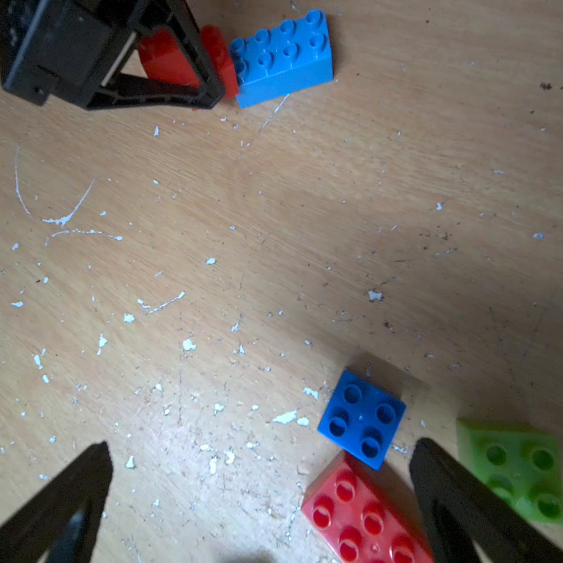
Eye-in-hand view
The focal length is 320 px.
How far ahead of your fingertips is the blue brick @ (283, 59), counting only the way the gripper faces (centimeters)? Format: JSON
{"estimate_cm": 16.8}
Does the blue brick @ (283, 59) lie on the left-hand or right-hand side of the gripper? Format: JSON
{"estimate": "right"}
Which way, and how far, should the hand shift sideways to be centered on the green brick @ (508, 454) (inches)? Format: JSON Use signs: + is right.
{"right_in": 4.2}
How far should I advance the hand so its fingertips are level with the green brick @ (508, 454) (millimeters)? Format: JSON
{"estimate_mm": 25}
